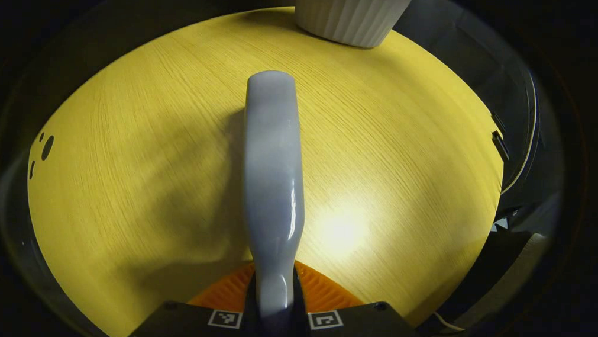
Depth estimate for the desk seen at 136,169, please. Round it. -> 12 centimetres
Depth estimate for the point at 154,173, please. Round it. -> 13 centimetres
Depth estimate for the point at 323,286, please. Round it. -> 9 centimetres
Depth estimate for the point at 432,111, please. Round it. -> 24 centimetres
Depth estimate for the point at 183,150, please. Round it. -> 14 centimetres
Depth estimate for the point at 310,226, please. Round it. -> 15 centimetres
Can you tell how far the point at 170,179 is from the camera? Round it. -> 13 centimetres
